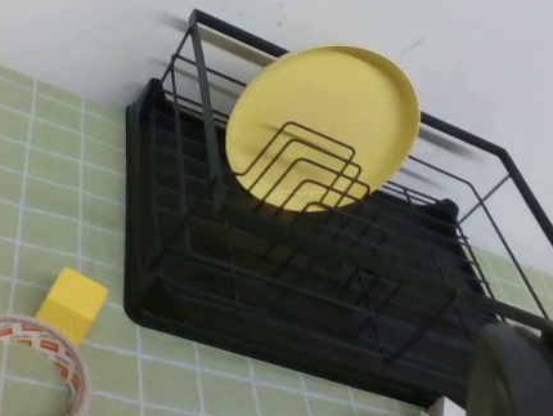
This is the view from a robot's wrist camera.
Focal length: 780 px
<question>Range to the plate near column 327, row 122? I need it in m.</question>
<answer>0.770 metres</answer>
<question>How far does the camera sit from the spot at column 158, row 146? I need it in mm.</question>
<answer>742 millimetres</answer>
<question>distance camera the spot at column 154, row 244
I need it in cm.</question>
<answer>60.5 centimetres</answer>
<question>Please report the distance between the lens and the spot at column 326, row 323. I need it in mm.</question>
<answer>695 millimetres</answer>
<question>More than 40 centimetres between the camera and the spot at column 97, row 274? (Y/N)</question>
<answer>Y</answer>
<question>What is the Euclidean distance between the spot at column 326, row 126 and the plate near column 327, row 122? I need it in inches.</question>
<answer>0.2 inches</answer>
